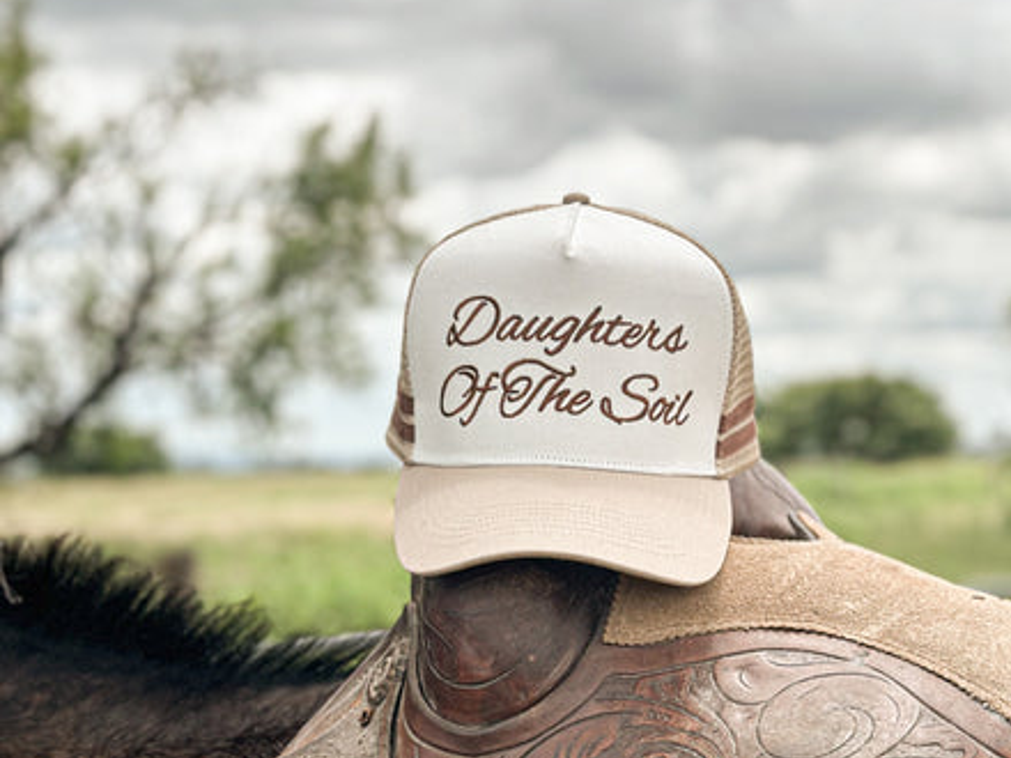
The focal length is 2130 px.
Along the viewing direction, how far away is the cap brim?

1.072 metres

how far apart the cap brim @ column 564, row 520 and the cream trucker cap @ column 570, row 398

0.072 metres

Could you estimate how far the cream trucker cap is from the camera?

1.109 metres

I'm wondering how far the point at column 178, row 697 is from the point at column 1009, row 692.

0.493 metres

the point at column 230, row 621 further from lens than the point at column 966, row 747
Return a boolean.

true

which one closer to camera, the point at column 178, row 697 or the point at column 1009, row 692?

the point at column 1009, row 692

